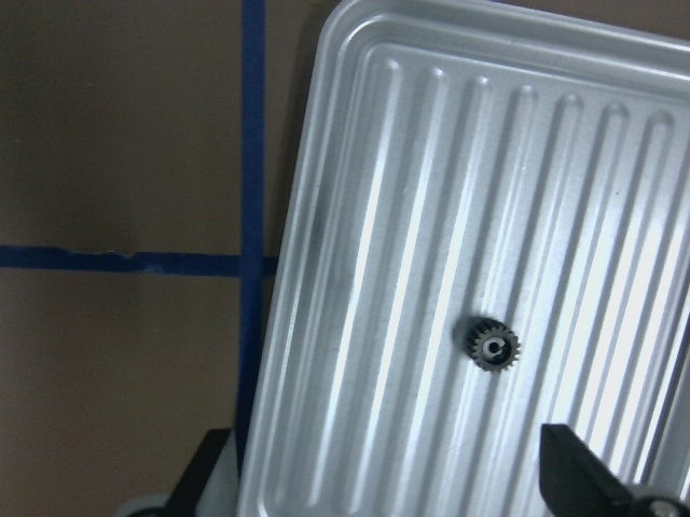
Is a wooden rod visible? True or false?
false

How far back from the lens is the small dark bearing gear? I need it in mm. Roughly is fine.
220 mm

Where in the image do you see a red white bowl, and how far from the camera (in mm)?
The camera can't see the red white bowl from here.

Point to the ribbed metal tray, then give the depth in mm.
(x=411, y=162), 217 mm

